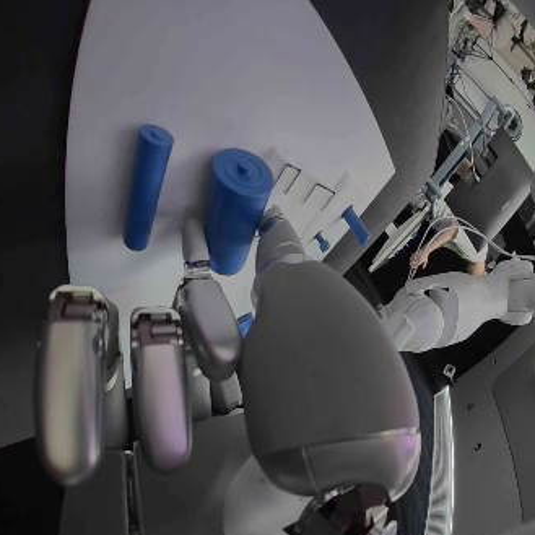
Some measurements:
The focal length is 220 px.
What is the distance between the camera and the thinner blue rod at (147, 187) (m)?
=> approximately 0.082 meters
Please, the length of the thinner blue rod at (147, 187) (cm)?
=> approximately 4.8 centimeters
